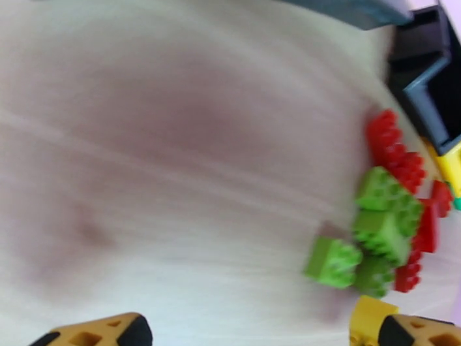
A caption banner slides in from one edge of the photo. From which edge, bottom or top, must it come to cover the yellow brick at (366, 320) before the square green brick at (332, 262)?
bottom

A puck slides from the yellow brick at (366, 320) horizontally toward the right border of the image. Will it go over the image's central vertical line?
no

